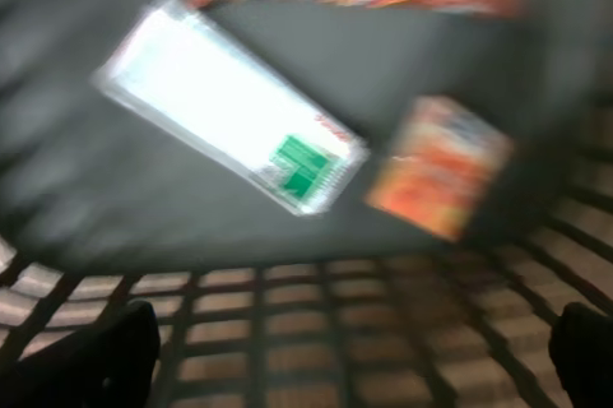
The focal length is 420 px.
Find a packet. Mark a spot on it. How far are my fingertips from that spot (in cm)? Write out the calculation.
Where the fingertips would meet: pixel (349, 325), depth ~ 9.5 cm
Packet: pixel (454, 151), depth ~ 24.0 cm
Ahead = object depth - fingertip depth = 24.0 - 9.5 = 14.5 cm
Right of the fingertips ~ 5.9 cm
Down from the fingertips ~ -5.0 cm
Distance = sqrt(ahead**2 + right**2 + down**2) = sqrt(14.5**2 + 5.9**2 + (-5.0)**2) = 16.4 cm
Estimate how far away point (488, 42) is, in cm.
25.5
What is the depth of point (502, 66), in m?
0.260
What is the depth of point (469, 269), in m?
0.255
